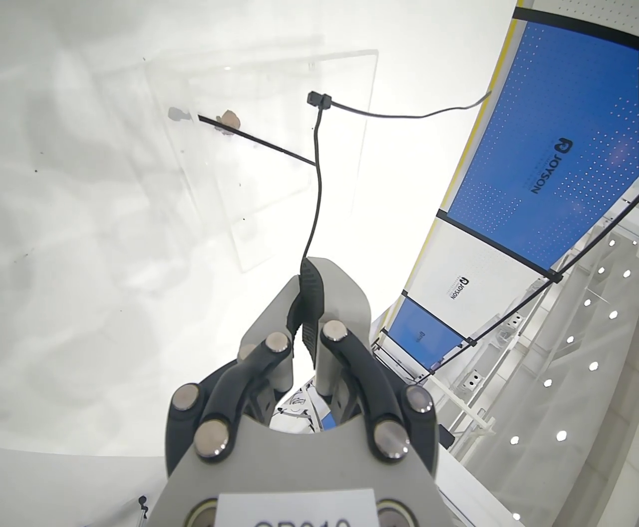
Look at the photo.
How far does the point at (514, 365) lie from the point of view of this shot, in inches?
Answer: 179.3
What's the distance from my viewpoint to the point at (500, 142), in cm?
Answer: 155.7
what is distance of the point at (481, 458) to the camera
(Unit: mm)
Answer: 4099
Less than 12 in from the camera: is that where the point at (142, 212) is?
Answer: Yes
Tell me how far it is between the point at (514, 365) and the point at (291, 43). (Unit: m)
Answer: 6.423
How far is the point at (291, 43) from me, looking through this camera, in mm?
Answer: 124
